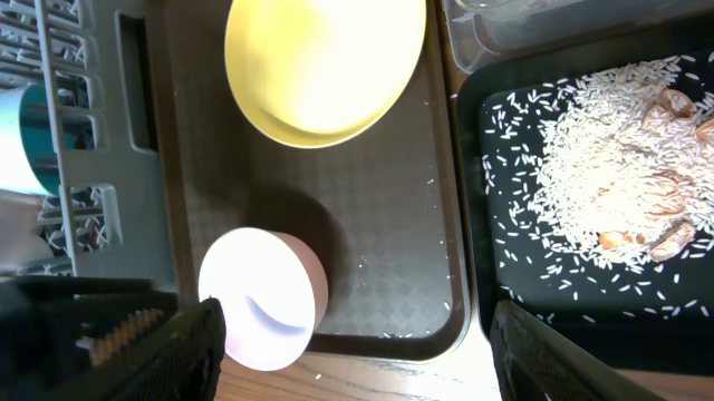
Query: Report the point-to-point distance between the spot at pixel x=373, y=145 and the spot at pixel x=608, y=33. (Unit: mm)
Result: 167mm
Query: What's the spatial distance between the spot at pixel x=710, y=205 and the spot at pixel x=452, y=379, in mm?
Result: 204mm
Query: In this picture, how far from the camera is the spot at pixel x=364, y=130, in mm?
Result: 299mm
Query: Need depth of the spot at pixel x=55, y=333 from the camera. (Unit: mm)
Result: 182mm
